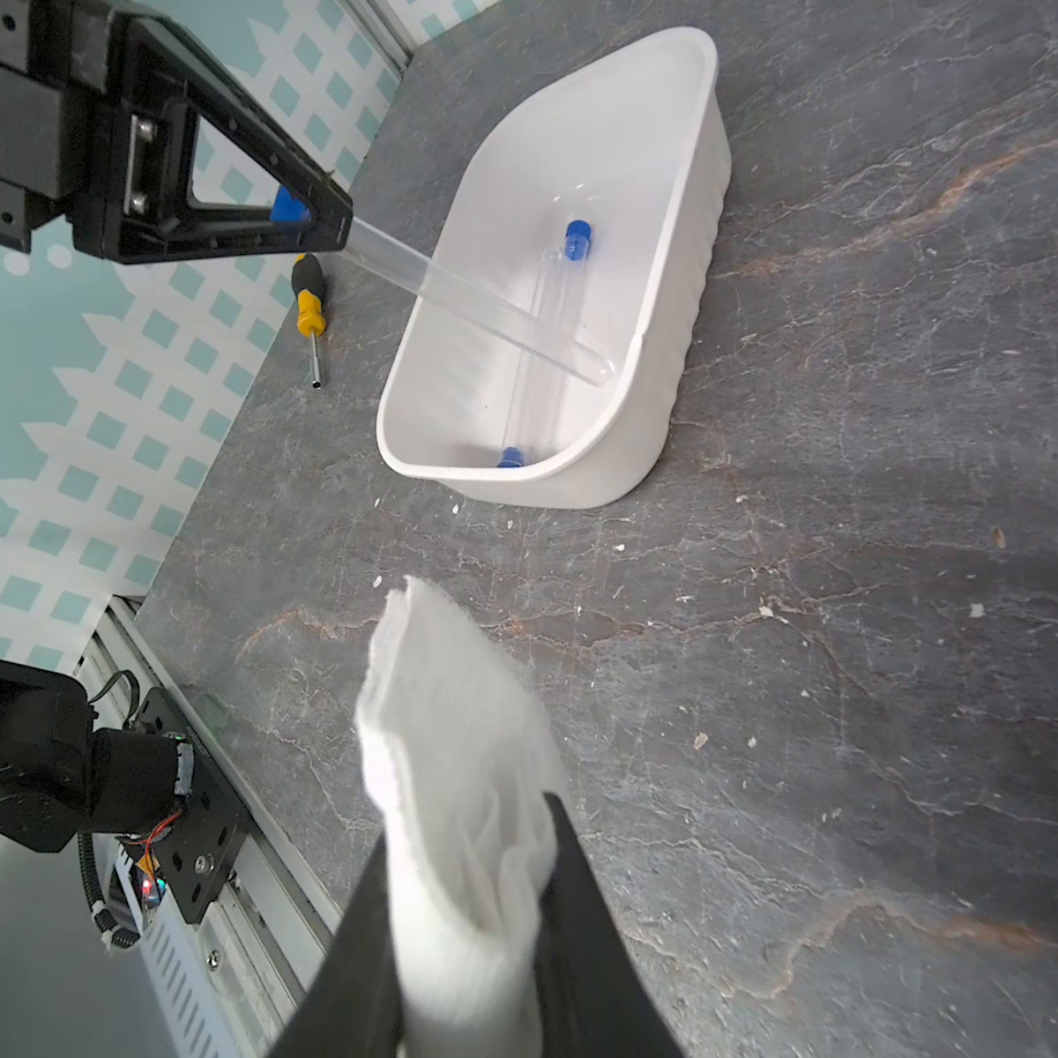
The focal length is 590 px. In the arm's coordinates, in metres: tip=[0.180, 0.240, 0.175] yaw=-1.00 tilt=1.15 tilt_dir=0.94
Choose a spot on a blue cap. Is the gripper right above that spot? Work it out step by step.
Blue cap: at (577, 240)
Where the gripper would land: (769, 884)
Offset right in the picture: about -0.030 m
Offset up in the picture: about 0.338 m
Picture right, in the arm's axes = (cos(yaw), sin(yaw)) = (cos(-1.00), sin(-1.00)) = (0.540, -0.841)
Picture up, in the arm's axes = (-sin(yaw), cos(yaw)) = (0.841, 0.540)
Move = offset right * picture right + offset up * picture up = -0.030 * (0.540, -0.841) + 0.338 * (0.841, 0.540) = (0.268, 0.208) m
New position = tip + move = (0.180, 0.240) + (0.268, 0.208) = (0.448, 0.448) m
Length of the move = sqrt(0.268^2 + 0.208^2) = 0.339 m
Lined up (within 0.02 m)? 0.339 >= 0.02, so no
